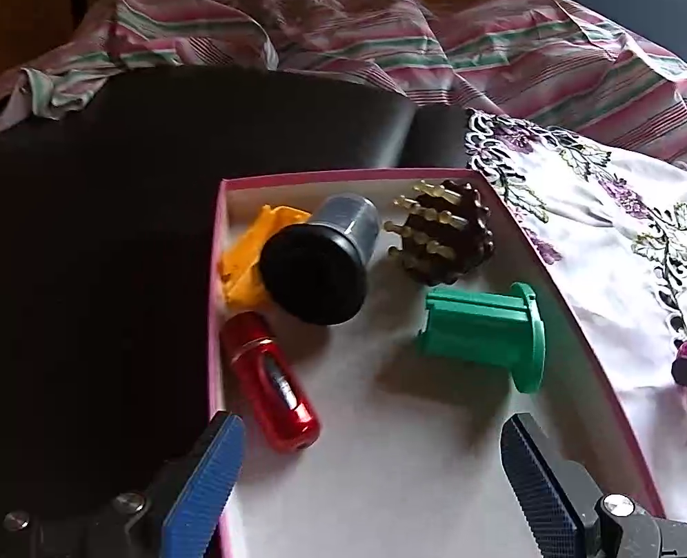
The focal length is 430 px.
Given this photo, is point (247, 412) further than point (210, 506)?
Yes

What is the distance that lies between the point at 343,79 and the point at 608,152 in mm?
354

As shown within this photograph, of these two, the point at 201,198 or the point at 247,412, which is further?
the point at 201,198

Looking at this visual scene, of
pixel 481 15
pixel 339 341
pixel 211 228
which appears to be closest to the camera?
pixel 339 341

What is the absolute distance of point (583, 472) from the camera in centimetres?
7.6

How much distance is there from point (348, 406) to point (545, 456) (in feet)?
0.413

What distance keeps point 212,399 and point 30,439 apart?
0.124m

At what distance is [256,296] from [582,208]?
30.0 centimetres

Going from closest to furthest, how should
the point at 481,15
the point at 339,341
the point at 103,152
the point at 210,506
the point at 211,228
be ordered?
the point at 210,506
the point at 339,341
the point at 211,228
the point at 103,152
the point at 481,15

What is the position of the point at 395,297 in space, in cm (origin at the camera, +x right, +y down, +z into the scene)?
(3.1, 1.1, 24.8)

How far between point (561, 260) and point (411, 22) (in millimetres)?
509

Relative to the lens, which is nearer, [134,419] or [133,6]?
[134,419]

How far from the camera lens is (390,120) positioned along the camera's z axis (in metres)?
0.422

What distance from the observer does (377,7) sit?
24.65 inches

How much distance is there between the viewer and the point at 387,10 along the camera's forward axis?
59.8 cm

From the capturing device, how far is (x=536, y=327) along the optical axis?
0.191 meters

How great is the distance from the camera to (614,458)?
0.169 metres

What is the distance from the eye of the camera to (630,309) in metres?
0.268

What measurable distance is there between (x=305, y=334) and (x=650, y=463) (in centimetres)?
22.0

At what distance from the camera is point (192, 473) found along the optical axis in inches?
3.27

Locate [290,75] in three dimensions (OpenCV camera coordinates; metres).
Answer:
(-0.069, -0.254, 0.483)

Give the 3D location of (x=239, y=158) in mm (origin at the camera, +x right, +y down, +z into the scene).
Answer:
(-92, -105, 352)

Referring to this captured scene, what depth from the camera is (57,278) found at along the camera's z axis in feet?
0.820
